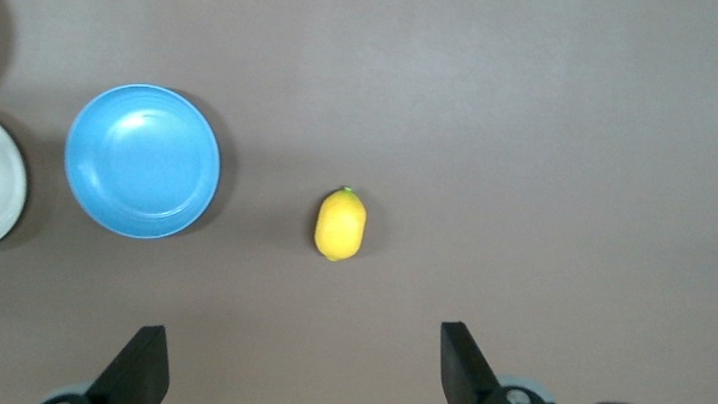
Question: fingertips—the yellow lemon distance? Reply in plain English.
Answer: It's 391 mm.

